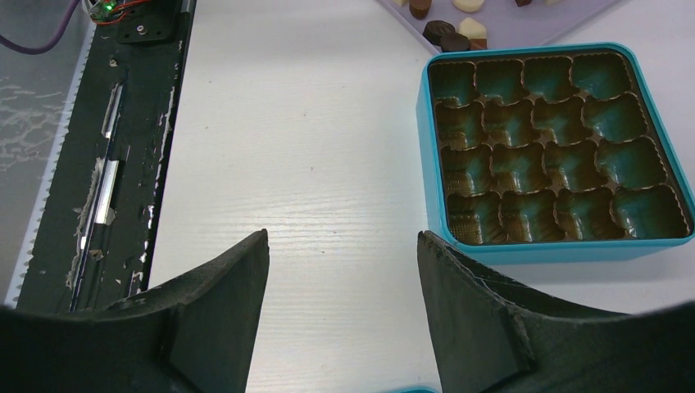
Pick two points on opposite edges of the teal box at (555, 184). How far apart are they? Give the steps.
True span ≈ 18.8 cm
Edge pixels: (547, 47), (561, 261)
Span in pixels = √((561 - 547)² + (261 - 47)²) = 214 px
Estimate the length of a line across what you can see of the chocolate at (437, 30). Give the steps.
True span ≈ 2.8 cm
Edge pixels: (428, 40), (446, 22)
Span in pixels = √((446 - 428)² + (40 - 22)²) = 25 px
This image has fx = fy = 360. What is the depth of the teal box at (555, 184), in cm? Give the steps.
Depth = focal length × true span / span in pixels = 360 × 18.8 / 214 = 31.6 cm
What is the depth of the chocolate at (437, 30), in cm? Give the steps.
Depth = focal length × true span / span in pixels = 360 × 2.8 / 25 = 40.3 cm
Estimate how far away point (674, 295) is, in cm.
28.8
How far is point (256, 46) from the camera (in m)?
0.417
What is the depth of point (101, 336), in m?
0.048
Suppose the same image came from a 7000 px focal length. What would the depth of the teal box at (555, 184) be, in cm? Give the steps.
Depth = focal length × true span / span in pixels = 7000 × 18.8 / 214 = 615.0 cm
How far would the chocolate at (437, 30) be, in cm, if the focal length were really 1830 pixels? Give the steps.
Depth = focal length × true span / span in pixels = 1830 × 2.8 / 25 = 205.0 cm
